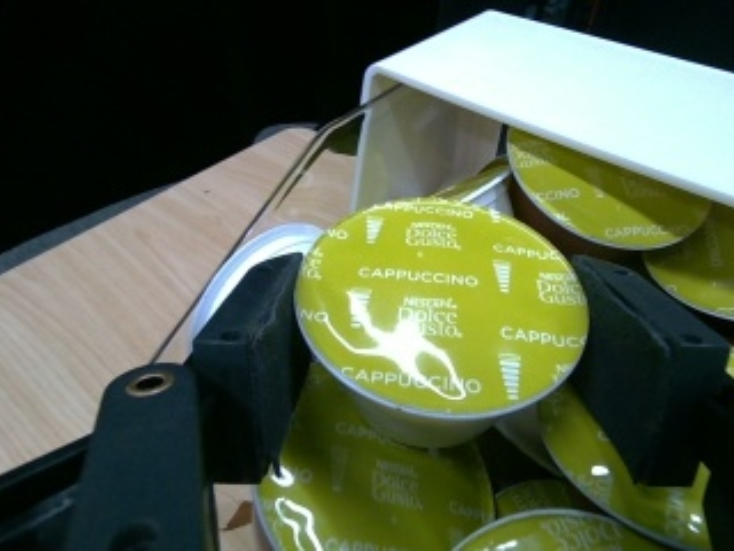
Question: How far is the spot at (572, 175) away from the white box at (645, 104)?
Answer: roughly 2.8 cm

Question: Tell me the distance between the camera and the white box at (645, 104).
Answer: roughly 12.1 cm

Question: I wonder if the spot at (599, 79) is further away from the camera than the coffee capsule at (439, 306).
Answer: yes

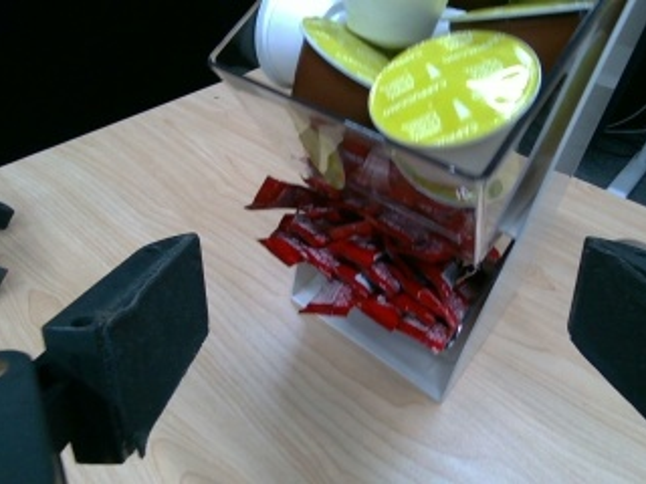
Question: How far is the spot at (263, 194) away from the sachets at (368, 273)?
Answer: roughly 7.2 cm

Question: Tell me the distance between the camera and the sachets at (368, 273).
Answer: roughly 23.5 cm

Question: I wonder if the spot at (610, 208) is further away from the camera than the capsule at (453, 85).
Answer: yes

